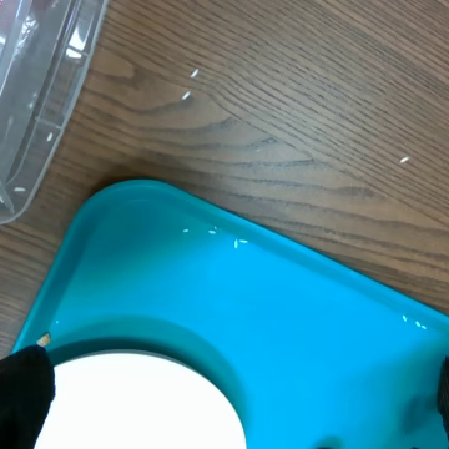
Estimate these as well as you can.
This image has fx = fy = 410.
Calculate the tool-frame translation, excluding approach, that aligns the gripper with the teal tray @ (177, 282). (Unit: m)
The gripper should go 0.049 m to the left and 0.090 m down.
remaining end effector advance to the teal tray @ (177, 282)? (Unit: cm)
Roughly 16.9 cm.
